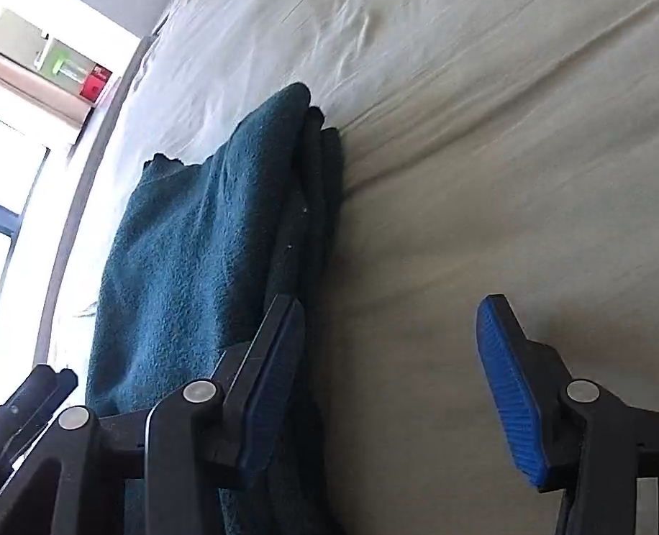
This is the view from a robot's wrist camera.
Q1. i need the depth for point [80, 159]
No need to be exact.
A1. Roughly 69 in

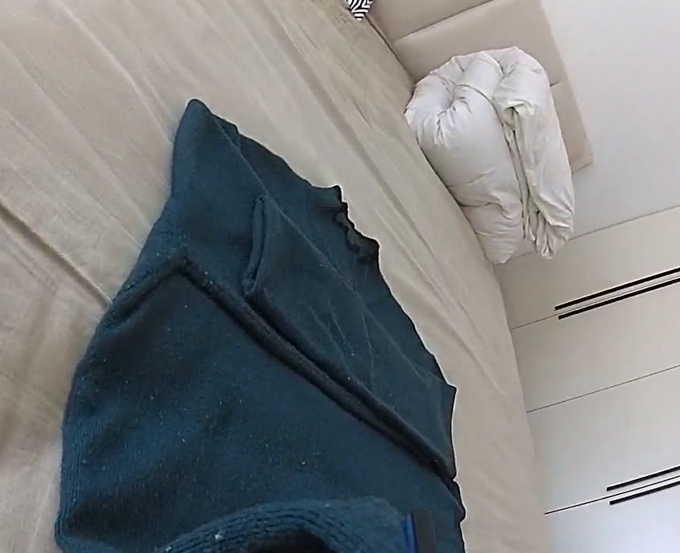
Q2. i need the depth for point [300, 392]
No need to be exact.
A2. Roughly 13 in

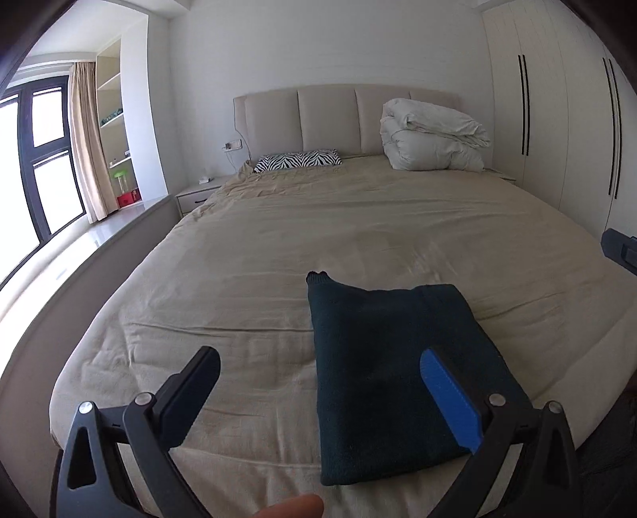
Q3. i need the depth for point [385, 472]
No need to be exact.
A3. Roughly 6 in

